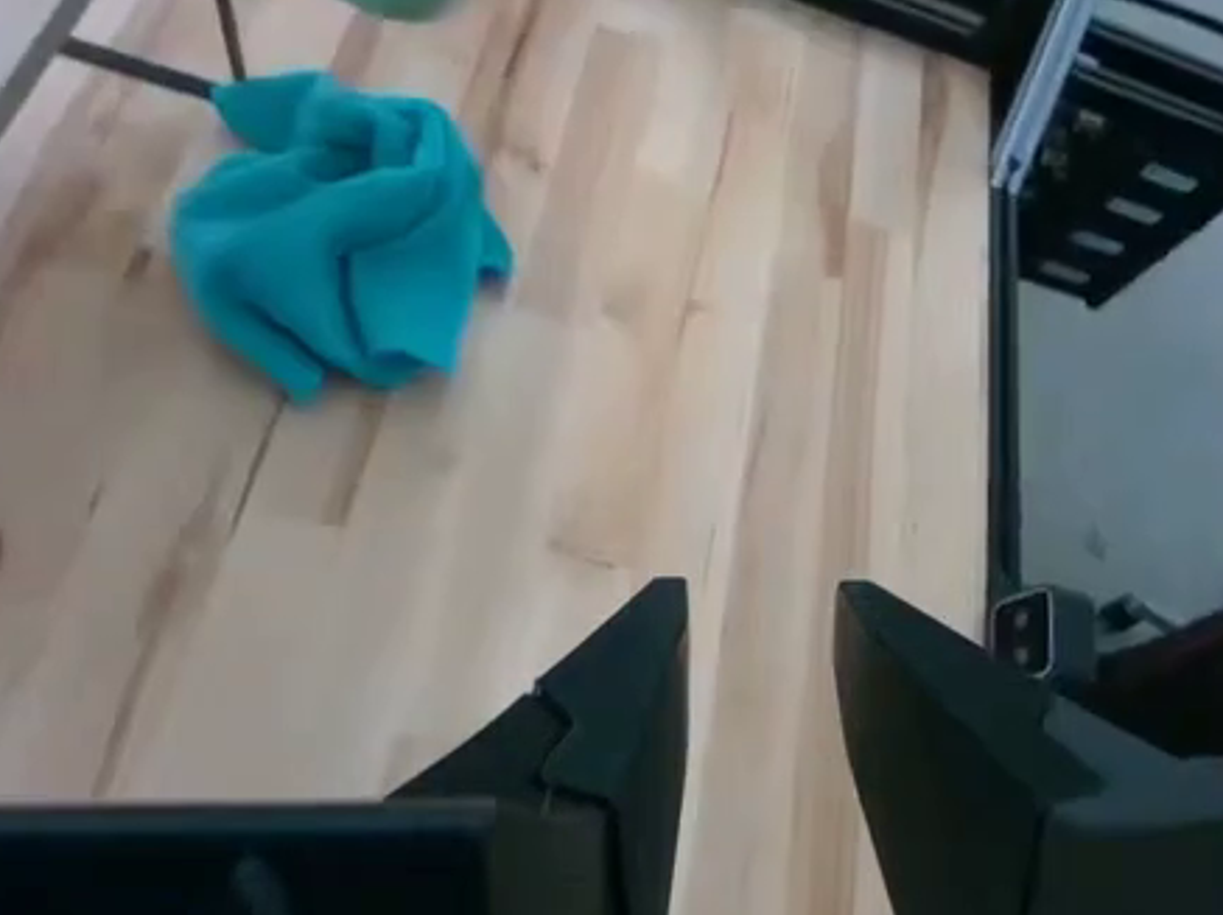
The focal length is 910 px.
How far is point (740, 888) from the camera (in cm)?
39.1
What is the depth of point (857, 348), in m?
0.520
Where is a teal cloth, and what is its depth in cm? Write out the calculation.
Position in the image: (342, 228)
Endpoints: (169, 254), (490, 208)
Span in pixels = √((490 − 169)² + (254 − 208)²) = 324 px
Physical span ≈ 14.9 cm
Depth = focal length × physical span ÷ span in pixels = 910 × 14.9 ÷ 324 = 41.8 cm
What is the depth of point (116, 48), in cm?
46.0
